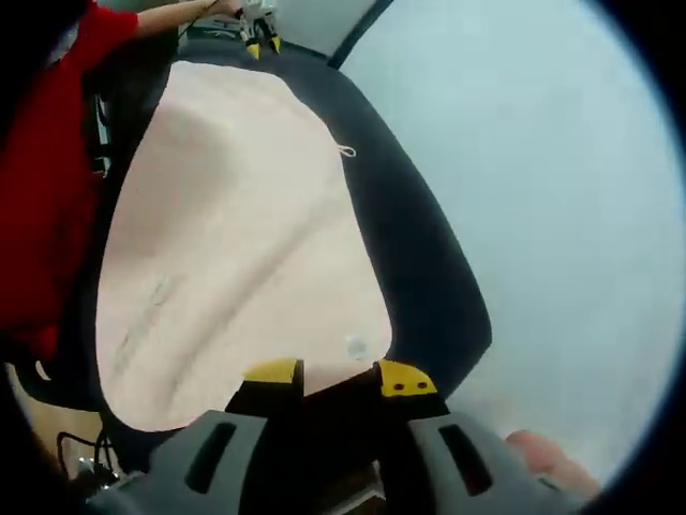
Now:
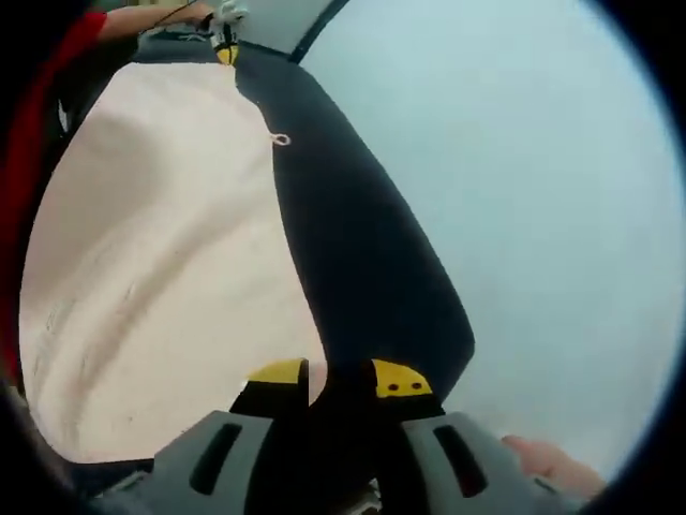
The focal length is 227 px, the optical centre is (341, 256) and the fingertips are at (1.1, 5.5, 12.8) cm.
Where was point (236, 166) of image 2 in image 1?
[314, 176]
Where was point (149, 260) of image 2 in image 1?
[250, 252]
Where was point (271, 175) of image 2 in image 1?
[345, 184]
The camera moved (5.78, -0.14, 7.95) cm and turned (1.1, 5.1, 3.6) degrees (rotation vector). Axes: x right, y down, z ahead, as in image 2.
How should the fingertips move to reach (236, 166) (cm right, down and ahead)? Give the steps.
In image 1: (314, 176)
Lens distortion: too large to triangulate
Estimated depth ≈ 25.2 cm
Right of the camera ≈ -13.5 cm
Down from the camera ≈ -11.5 cm
From the fingertips = (right, down, depth) − fingertips = (-13.5, -11.5, 25.2) − (1.1, 5.5, 12.8) = (-14.6, -17.0, 12.4) cm
Between the fingers? no
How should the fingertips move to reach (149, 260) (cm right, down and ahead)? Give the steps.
In image 1: (250, 252)
Lens distortion: too large to triangulate
Estimated depth ≈ 14.6 cm
Right of the camera ≈ -16.8 cm
Down from the camera ≈ 0.3 cm
From the fingertips = (right, down, depth) − fingertips = (-16.8, 0.3, 14.6) − (1.1, 5.5, 12.8) = (-17.9, -5.2, 1.8) cm
Between the fingers? no
